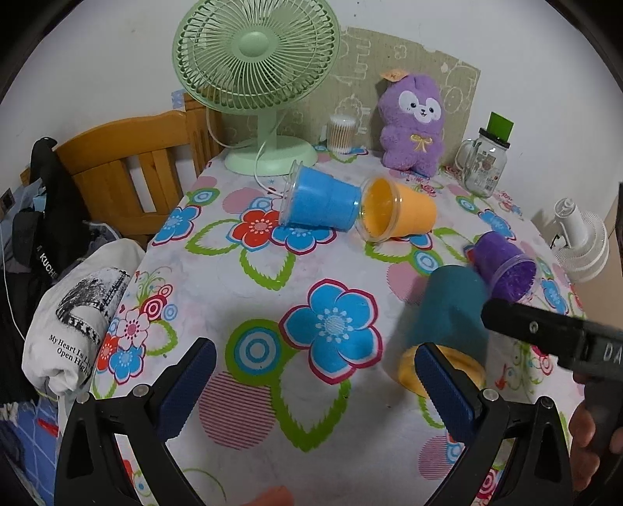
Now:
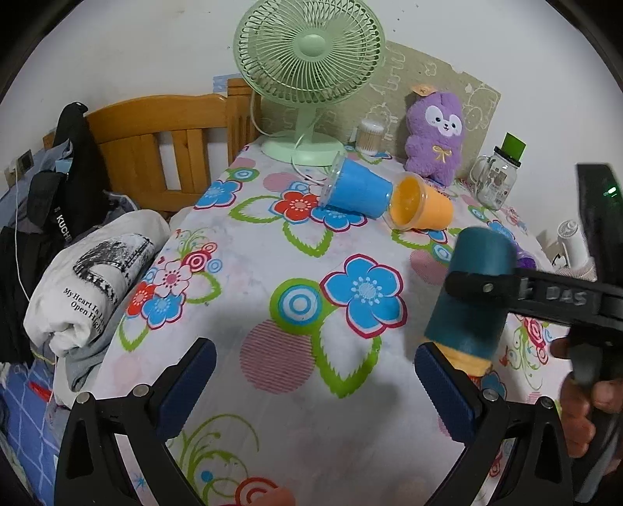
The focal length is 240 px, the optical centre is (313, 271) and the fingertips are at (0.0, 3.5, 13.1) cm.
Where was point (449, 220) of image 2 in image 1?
[434, 221]
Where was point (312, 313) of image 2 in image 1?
[271, 359]
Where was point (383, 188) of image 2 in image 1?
[350, 195]
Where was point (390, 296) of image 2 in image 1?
[362, 328]
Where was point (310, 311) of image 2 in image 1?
[269, 357]
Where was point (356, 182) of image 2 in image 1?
[317, 194]
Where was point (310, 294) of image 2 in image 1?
[268, 337]
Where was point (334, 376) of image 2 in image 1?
[297, 429]
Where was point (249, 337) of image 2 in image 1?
[206, 391]
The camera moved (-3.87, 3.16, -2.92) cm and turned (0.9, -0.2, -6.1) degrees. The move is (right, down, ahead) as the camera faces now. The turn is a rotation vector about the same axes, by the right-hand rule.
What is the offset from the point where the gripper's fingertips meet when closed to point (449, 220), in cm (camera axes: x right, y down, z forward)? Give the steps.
In image 1: (434, 221)
Lens distortion: too large to triangulate
Depth ≈ 28.9 cm
Right of the camera ≈ 18.9 cm
Down from the camera ≈ -7.0 cm
Offset = (right, down, depth) - fingertips = (18.9, -7.0, 28.9) - (0.0, 3.5, 13.1) = (18.9, -10.5, 15.8) cm
Between the fingers? no
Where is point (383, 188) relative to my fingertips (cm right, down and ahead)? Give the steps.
In image 1: (350, 195)
Lens distortion: too large to triangulate
Depth ≈ 27.6 cm
Right of the camera ≈ 8.6 cm
Down from the camera ≈ -10.3 cm
Offset = (right, down, depth) - fingertips = (8.6, -10.3, 27.6) - (0.0, 3.5, 13.1) = (8.6, -13.8, 14.5) cm
Between the fingers? no
